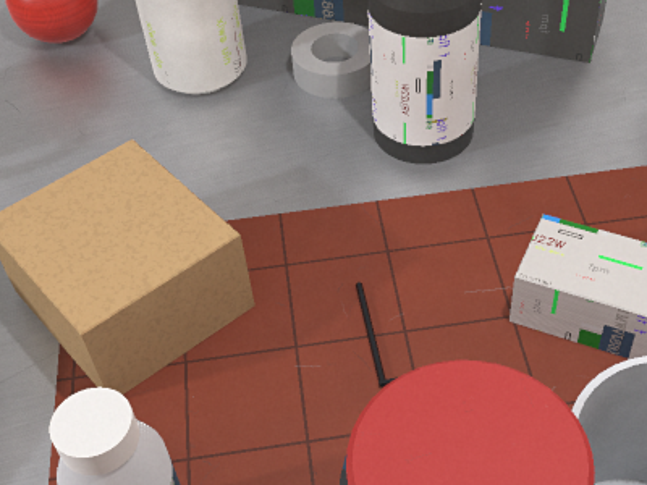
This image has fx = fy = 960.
Q: What's the depth of the box @ (123, 265) in this frame? A rough figure will do.
A: 47 centimeters
Q: What's the depth of point (541, 484) in this frame? A rough figure will do.
A: 28 centimeters
Q: What's the depth of point (508, 338) in this frame? A rough figure will do.
A: 49 centimeters
